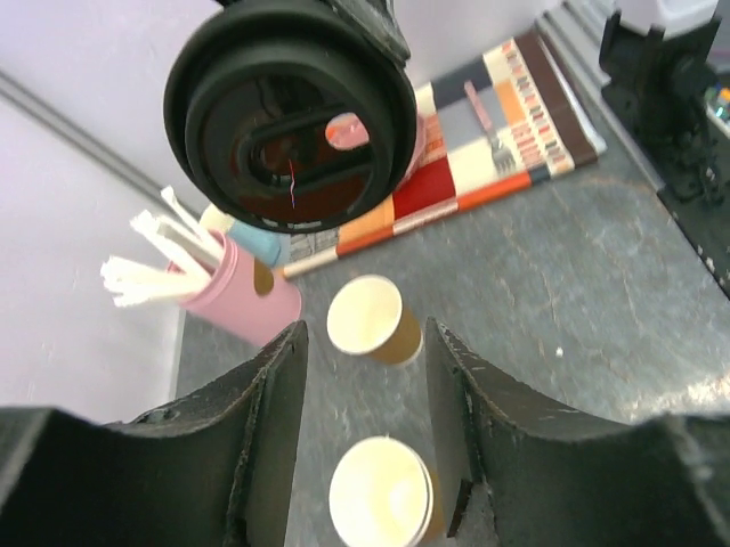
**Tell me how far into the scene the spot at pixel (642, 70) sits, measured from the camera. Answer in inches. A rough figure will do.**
Looks like 16 inches.

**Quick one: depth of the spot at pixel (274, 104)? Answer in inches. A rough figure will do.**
6 inches.

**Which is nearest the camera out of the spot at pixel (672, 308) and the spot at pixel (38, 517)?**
The closer one is the spot at pixel (38, 517).

